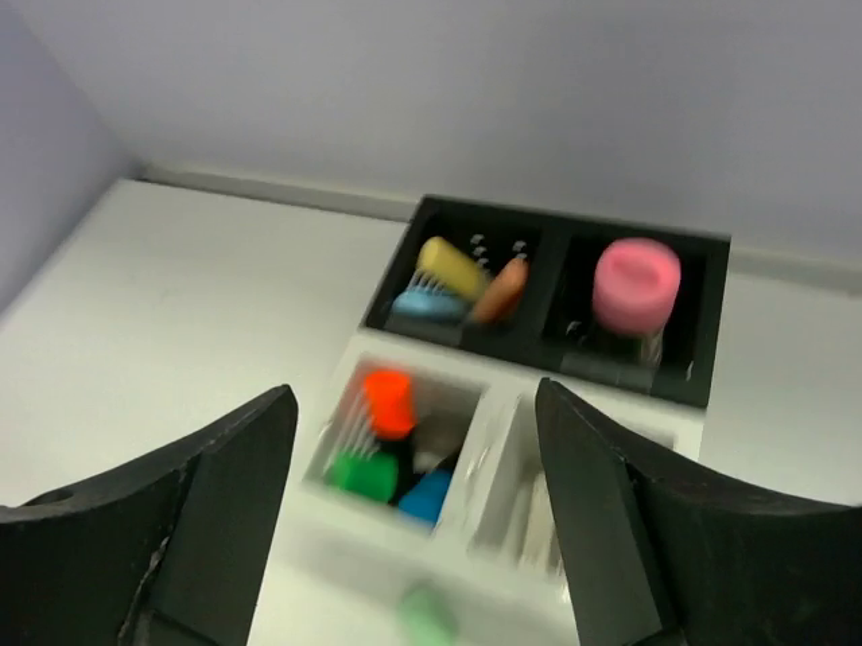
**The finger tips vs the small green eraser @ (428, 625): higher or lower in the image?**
The finger tips are higher in the image.

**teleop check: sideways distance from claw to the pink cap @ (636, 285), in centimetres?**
10.9 centimetres to the right, more or less.

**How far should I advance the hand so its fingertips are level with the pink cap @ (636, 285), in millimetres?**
Roughly 108 millimetres.

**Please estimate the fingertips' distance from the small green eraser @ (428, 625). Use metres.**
The small green eraser @ (428, 625) is 0.236 metres away.

